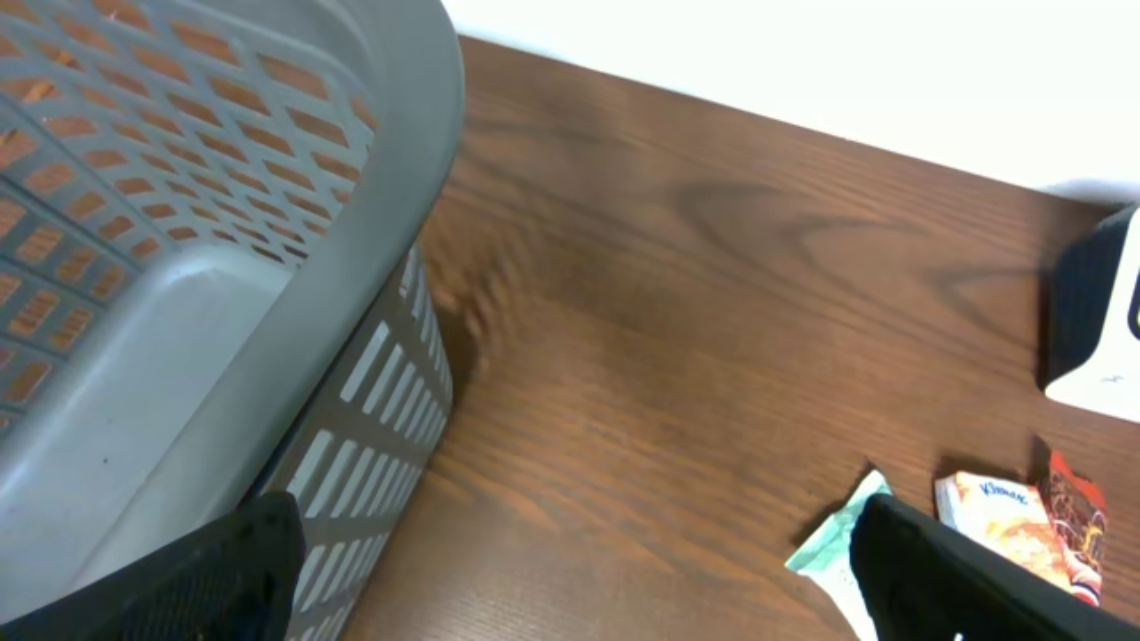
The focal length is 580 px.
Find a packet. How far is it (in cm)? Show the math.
Pixel: (1071, 492)
Endpoints: (1059, 453), (1100, 586)
Span in pixels = sqrt((1100 - 1059)^2 + (586 - 453)^2) = 139 px
Physical span: about 8.0 cm
Depth = focal length * physical span / span in pixels = 580 * 8.0 / 139 = 33.4 cm
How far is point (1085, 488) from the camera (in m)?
0.350
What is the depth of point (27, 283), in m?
0.310
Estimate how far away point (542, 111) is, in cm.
46.6
